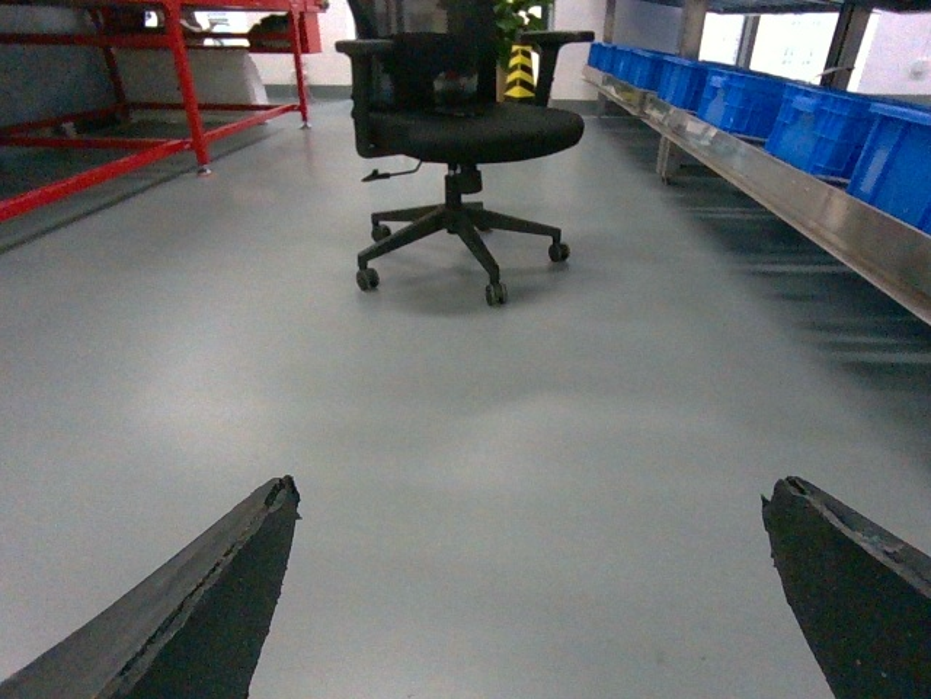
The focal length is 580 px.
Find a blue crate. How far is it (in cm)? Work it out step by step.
Pixel: (890, 178)
Edges: (888, 104), (888, 211)
Span in pixels = 211 - 104 = 107 px
Real span ≈ 18.0 cm
Distance = focal length · real span / span in pixels = 580 · 18.0 / 107 = 97.6 cm
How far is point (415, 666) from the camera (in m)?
0.676
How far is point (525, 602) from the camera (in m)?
0.751
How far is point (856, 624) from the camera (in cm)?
7.8
